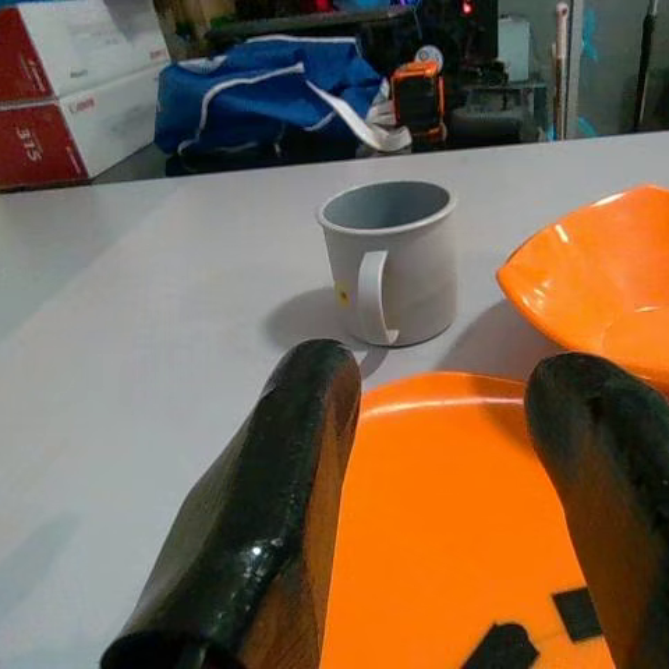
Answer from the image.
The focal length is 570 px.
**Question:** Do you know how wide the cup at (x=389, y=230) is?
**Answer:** 7.1 cm.

